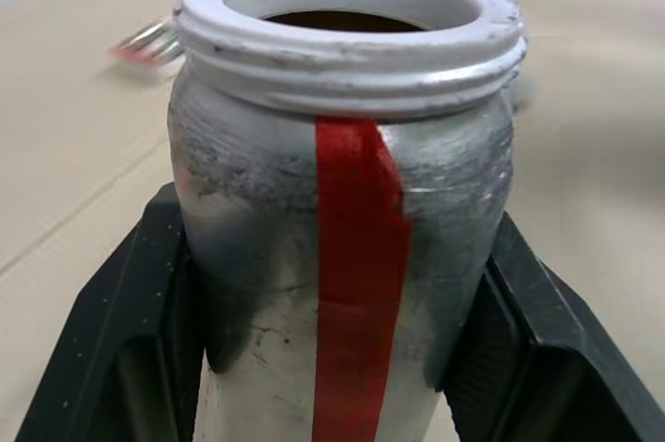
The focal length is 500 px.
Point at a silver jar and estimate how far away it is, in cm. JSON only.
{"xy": [259, 82], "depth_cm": 5.3}
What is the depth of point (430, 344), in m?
0.066
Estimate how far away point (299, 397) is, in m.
0.069
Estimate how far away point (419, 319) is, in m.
0.062
